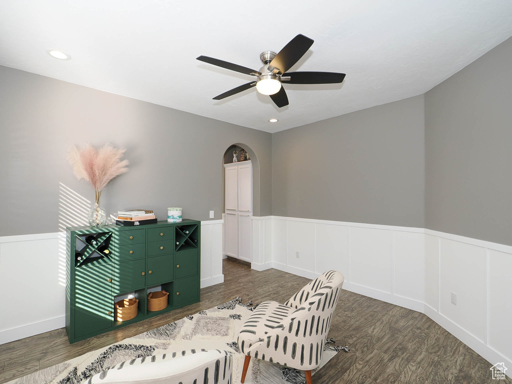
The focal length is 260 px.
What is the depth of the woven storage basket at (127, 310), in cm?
289.1
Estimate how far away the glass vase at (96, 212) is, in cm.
283.4
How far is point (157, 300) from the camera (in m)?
3.121
